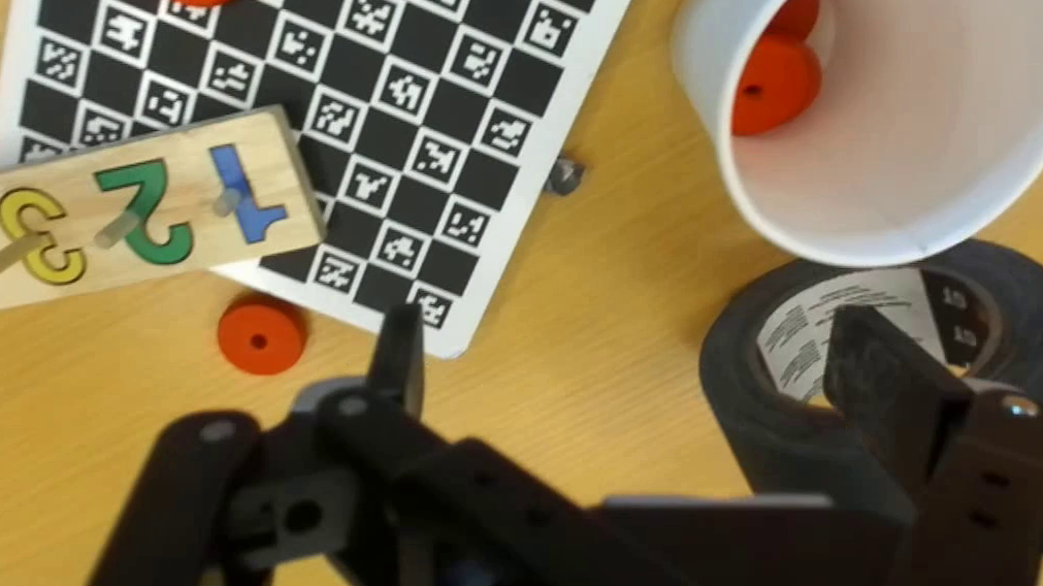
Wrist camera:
[request] If the picture were mirrored top-to-bottom, would the white cup then sit nearer the top edge than the orange circle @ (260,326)?
[a] no [b] yes
[reply] a
[request] Reading the photo as a north-up map, which of the orange circle or the white cup would you reach first when walking in from its northern edge?
[a] the white cup [b] the orange circle
[reply] a
[request] If the white cup were shoved straight toward the orange circle, which way would it slide in the camera's view, left or right?
[a] left [b] right
[reply] a
[request] Compared with the orange circle, is the white cup the object that calls for a narrower grip from the robot hand?
[a] no [b] yes
[reply] a
[request] If the white cup were knocked straight sideways toward the closer of the photo's left and right edges, which edge would it head for, right or left?
[a] left [b] right
[reply] b
[request] Which side should I shove the orange circle from, left or right, so it slides out of the frame across the closer side edge?
[a] right [b] left
[reply] a
